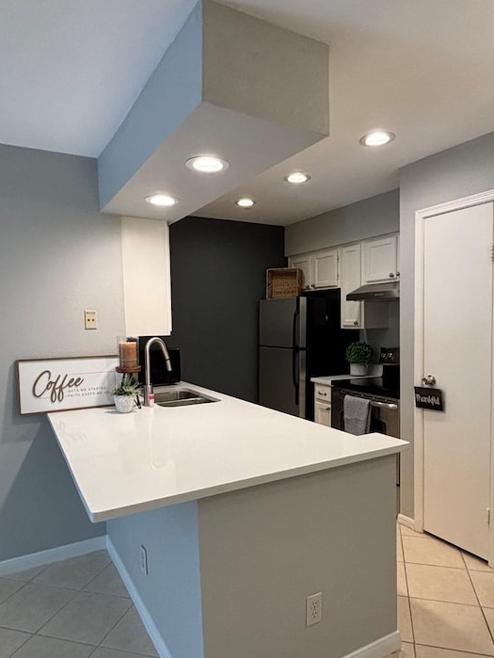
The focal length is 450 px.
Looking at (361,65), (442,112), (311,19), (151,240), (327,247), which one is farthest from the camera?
(327,247)

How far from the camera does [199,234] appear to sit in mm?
4317

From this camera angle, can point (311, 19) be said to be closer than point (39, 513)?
Yes

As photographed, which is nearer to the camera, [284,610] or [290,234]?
[284,610]

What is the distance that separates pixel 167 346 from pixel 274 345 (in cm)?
100

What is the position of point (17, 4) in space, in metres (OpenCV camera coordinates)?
(-0.69, -0.97, 1.42)

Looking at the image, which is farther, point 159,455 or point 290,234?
point 290,234

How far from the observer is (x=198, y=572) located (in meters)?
1.38

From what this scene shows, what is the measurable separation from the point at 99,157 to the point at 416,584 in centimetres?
291

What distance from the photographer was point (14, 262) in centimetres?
248

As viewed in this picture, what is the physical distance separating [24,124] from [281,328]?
2612 millimetres

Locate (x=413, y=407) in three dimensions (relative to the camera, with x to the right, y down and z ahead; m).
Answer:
(1.07, 0.50, 2.85)

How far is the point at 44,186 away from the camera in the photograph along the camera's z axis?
2568mm

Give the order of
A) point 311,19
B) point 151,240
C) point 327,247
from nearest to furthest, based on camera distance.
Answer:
point 311,19, point 151,240, point 327,247

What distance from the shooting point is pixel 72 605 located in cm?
213

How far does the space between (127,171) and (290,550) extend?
1.75 m

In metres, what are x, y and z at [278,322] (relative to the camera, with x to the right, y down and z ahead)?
(0.29, -0.06, 4.26)

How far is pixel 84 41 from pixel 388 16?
1.01 metres

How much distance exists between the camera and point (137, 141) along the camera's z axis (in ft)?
6.42

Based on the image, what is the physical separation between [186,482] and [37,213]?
75.1 inches

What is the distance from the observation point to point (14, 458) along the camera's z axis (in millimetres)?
2475

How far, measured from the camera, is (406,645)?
5.95 ft

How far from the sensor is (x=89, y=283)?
105 inches
